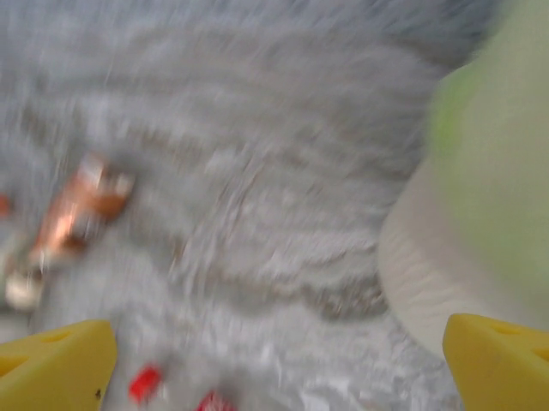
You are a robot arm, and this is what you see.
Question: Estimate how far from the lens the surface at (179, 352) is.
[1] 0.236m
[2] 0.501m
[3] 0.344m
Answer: [3] 0.344m

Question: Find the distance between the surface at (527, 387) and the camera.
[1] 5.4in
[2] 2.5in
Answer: [2] 2.5in

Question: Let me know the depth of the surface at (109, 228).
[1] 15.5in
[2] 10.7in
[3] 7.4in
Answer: [1] 15.5in

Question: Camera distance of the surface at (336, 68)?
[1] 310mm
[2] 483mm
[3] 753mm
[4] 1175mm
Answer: [2] 483mm

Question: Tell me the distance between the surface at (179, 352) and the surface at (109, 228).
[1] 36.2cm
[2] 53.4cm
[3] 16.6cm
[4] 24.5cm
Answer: [3] 16.6cm

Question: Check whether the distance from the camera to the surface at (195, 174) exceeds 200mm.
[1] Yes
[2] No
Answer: [1] Yes

